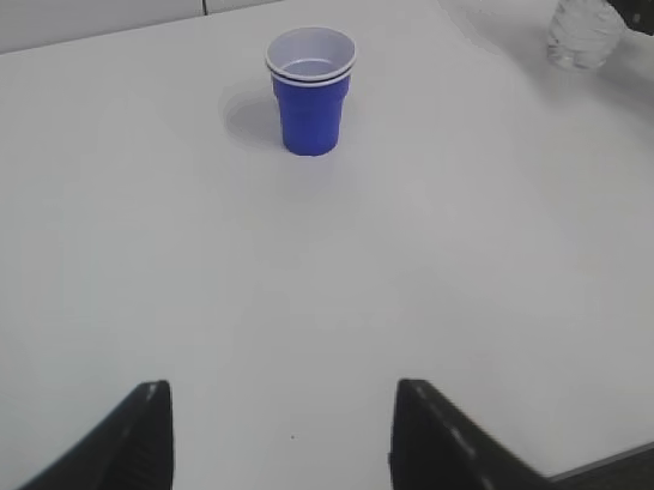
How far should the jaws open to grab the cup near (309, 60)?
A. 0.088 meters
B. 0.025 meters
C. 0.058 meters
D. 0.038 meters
C

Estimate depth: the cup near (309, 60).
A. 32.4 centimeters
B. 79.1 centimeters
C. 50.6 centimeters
C

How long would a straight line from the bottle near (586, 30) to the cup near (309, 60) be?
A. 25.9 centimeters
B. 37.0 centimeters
A

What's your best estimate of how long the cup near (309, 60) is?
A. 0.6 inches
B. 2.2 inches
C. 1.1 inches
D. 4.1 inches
D

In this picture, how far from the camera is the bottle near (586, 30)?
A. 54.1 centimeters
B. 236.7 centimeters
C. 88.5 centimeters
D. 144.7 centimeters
A

